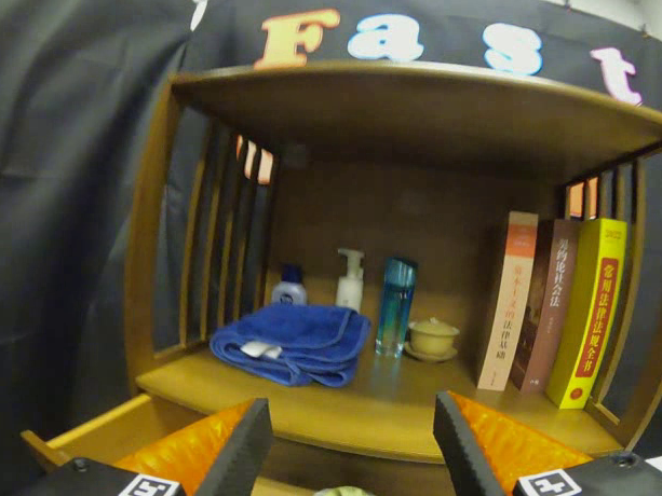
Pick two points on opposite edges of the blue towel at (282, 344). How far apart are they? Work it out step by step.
Actual size ~ 20.3 cm
Edge pixels: (210, 342), (362, 347)
Size in the image = sqrt((362 - 210)**2 + (347 - 342)**2) = 152 px
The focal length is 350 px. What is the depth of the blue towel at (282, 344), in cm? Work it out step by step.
Distance = focal length * actual size / size in the image = 350 * 20.3 / 152 = 46.7 cm
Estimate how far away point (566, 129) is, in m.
0.353
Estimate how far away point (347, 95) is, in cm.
37.3
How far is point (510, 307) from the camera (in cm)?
44.3
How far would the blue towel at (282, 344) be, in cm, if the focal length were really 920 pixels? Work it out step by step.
Distance = focal length * actual size / size in the image = 920 * 20.3 / 152 = 122.9 cm
